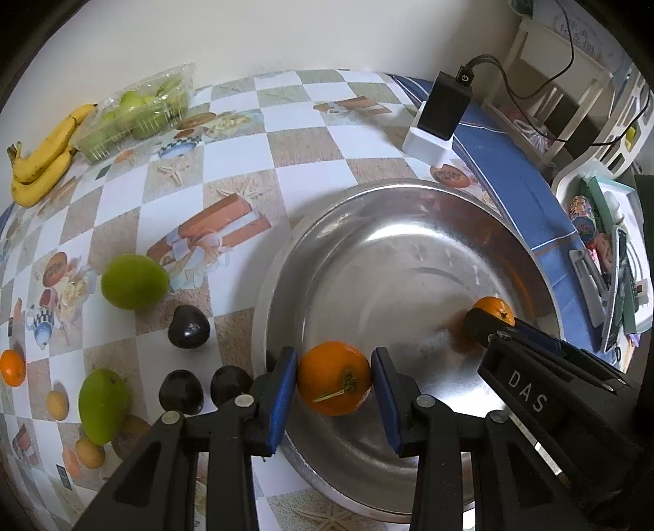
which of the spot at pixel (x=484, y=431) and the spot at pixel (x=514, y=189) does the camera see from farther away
spot at pixel (x=514, y=189)
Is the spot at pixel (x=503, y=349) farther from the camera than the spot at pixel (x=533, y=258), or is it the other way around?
spot at pixel (x=533, y=258)
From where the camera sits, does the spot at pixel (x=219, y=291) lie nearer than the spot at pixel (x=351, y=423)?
no
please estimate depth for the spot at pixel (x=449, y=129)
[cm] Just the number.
19.4
